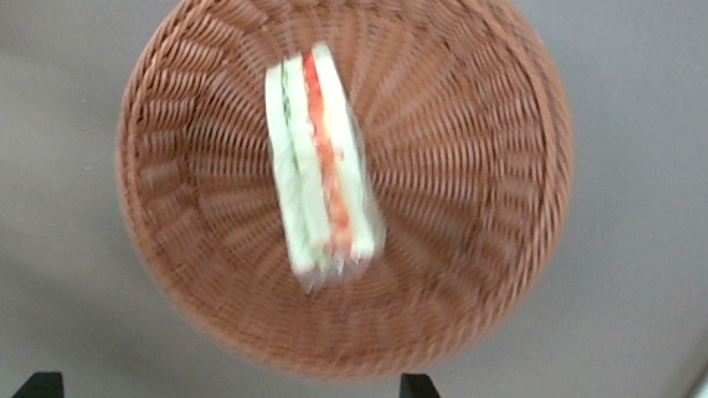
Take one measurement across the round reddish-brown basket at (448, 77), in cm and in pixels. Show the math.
Actual size ≈ 29.0 cm
Edges: (118, 156), (570, 156)
Size in the image = 570 - 118 = 452 px
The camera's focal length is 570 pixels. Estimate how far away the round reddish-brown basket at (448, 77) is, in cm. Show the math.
Distance from the camera = focal length * actual size / size in the image = 570 * 29.0 / 452 = 36.6 cm
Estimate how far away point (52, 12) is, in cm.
42.4
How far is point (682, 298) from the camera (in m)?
0.412
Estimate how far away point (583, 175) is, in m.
0.400
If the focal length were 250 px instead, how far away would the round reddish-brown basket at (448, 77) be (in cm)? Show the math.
Distance from the camera = focal length * actual size / size in the image = 250 * 29.0 / 452 = 16.0 cm
